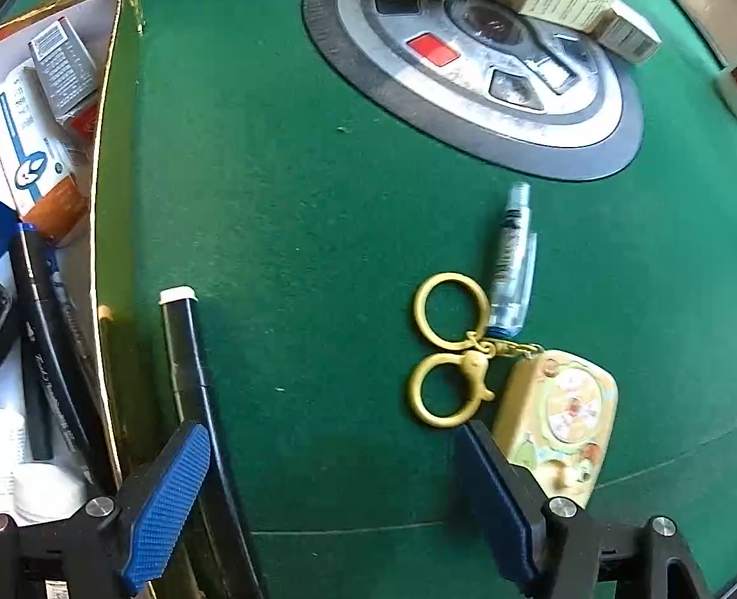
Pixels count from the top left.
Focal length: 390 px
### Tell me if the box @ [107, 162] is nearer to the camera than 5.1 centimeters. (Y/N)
N.

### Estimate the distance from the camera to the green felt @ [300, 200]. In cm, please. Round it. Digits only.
15

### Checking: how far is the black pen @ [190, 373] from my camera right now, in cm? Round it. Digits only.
12

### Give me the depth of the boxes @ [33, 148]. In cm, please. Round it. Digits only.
12

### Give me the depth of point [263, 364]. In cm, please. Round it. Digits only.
14

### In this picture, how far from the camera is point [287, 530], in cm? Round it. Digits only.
13

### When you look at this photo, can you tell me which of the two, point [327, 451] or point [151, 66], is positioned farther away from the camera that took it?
point [151, 66]

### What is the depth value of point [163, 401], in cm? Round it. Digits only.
13

